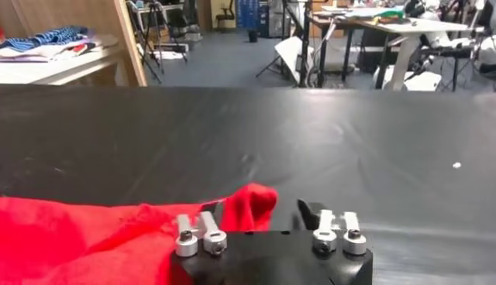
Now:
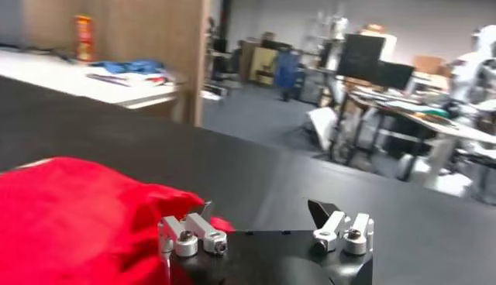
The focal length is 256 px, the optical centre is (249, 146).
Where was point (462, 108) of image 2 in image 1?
[426, 2]
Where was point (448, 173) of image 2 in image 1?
[415, 74]
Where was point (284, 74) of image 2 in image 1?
[247, 13]
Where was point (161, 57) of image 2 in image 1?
[87, 23]
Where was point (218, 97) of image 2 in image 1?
[182, 55]
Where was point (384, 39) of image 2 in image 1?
out of view
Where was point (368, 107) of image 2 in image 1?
[329, 25]
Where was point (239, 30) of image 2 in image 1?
out of view
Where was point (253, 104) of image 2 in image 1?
[220, 52]
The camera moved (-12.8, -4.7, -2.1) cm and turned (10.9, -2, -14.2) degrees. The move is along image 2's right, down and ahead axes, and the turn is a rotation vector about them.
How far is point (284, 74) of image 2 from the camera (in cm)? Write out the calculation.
In image 1: (247, 13)
Lens distortion: small
With the camera's turn undone = (247, 13) rotated by (-10.9, 2, 14.2) degrees = (280, 74)
Disparity in x = 280 - 284 = -4 px, too small to triangulate
Depth ≈ 684.9 cm
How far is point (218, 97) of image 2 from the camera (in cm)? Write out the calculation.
In image 1: (182, 55)
Lens distortion: small
With the camera's turn undone = (182, 55) rotated by (-10.9, 2, 14.2) degrees = (212, 95)
Disparity in x = 212 - 218 = -6 px, too small to triangulate
Depth ≈ 462.1 cm
